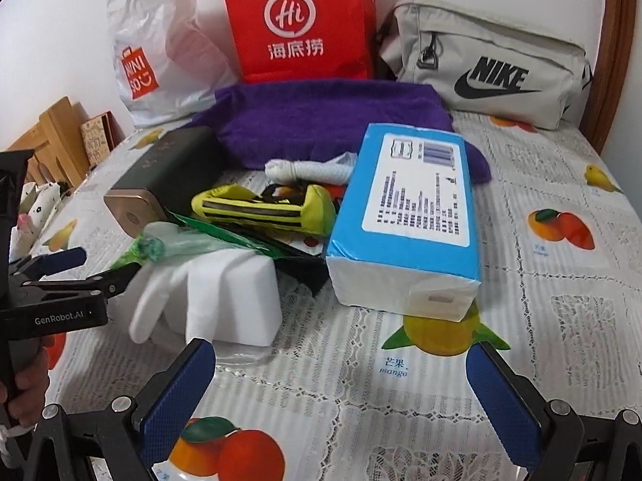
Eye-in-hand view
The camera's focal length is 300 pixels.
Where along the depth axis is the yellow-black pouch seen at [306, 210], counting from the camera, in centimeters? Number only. 19.4
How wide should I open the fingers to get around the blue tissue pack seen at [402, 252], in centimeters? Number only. 8.5
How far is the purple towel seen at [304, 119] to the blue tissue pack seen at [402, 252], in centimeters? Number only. 31.0
